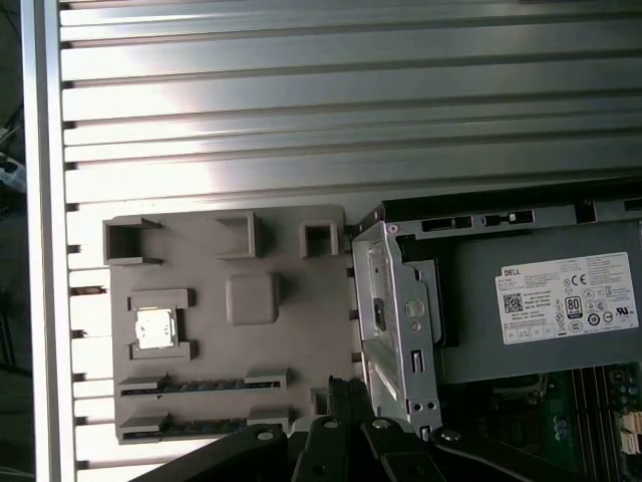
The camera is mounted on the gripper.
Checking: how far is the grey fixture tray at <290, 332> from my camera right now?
Close to 366 millimeters.

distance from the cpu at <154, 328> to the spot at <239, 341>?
That's roughly 75 millimeters.

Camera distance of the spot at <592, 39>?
394 millimeters, roughly.

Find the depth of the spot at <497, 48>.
Somewhere near 391 millimeters.

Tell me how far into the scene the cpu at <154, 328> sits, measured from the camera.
It's about 350 millimeters away.

